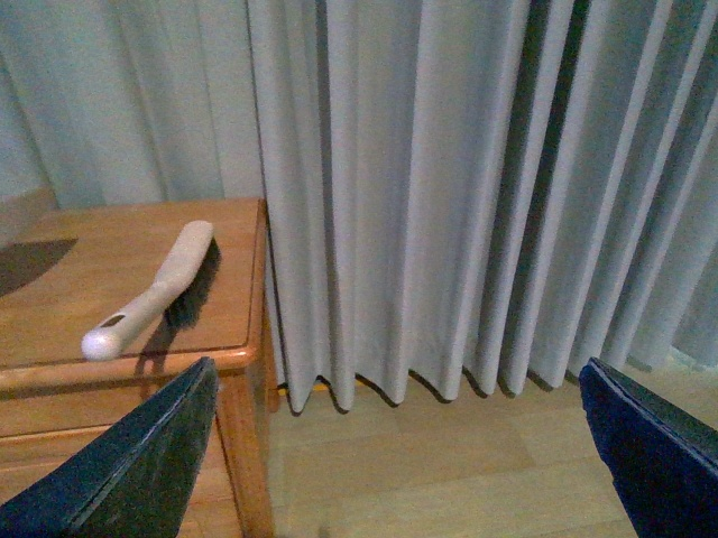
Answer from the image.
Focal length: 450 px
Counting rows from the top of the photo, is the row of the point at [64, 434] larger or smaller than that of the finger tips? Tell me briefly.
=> The row number is larger for the point at [64, 434].
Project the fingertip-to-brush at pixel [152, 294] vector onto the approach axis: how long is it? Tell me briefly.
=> 24.1cm forward.
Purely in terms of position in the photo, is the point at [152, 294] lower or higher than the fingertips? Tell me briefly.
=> The point at [152, 294] is higher in the photo.
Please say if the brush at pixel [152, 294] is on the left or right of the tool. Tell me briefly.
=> Left.
